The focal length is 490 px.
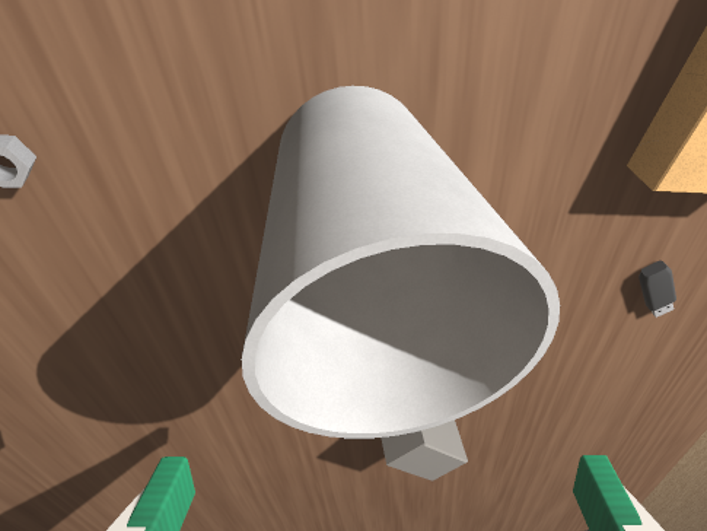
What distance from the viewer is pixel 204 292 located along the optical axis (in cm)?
24.2

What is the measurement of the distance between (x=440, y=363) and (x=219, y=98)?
122mm

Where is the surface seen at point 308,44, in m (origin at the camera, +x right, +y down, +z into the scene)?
(-0.015, -0.076, 0.170)

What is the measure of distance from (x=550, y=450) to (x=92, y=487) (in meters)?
0.37

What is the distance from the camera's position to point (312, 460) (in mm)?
377

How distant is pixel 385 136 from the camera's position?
14.2 centimetres

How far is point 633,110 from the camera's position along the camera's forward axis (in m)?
0.20

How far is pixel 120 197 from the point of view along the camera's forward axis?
0.20 metres

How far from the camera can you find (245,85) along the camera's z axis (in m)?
0.18

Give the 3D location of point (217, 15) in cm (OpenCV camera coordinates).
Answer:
(-4.3, -8.0, 16.1)

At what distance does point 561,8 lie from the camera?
0.566 feet

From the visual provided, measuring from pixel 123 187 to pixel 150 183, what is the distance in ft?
0.04

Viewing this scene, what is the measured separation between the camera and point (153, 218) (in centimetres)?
20.9
